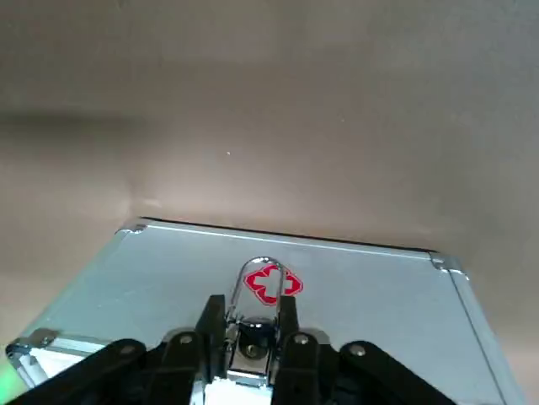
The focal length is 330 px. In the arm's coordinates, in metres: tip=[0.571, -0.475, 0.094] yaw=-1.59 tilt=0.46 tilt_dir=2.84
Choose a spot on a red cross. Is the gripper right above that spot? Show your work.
Red cross: at (293, 284)
Where the gripper would land: (253, 313)
Error right in the picture ≈ 0.016 m
Error up in the picture ≈ -0.018 m, after correcting for the viewing angle (in raw pixels, the point is above the landing spot)
Picture right, in the arm's axes = (cos(yaw), sin(yaw)) = (cos(-1.59), sin(-1.59)) = (-0.019, -1.000)
Picture up, in the arm's axes = (-sin(yaw), cos(yaw)) = (1.000, -0.019)
Move = error right × picture right + error up × picture up = 0.016 × (-0.019, -1.000) + (-0.018) × (1.000, -0.019) = (-0.018, -0.016) m
Goal = tip + move = (0.571, -0.475) + (-0.018, -0.016) = (0.553, -0.491) m
Distance to move = √((-0.018)² + (-0.016)²) = 0.024 m
Lined up (within 0.02 m)? 0.024 ≥ 0.02, so no
